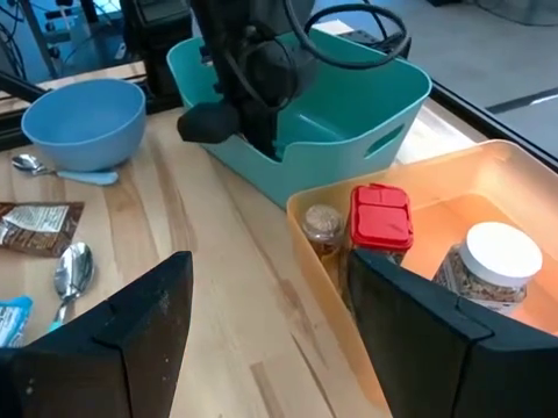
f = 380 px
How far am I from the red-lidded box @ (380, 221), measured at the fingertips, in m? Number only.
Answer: 0.216
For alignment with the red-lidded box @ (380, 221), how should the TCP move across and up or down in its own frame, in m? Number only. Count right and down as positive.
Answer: 0.099, 0.061
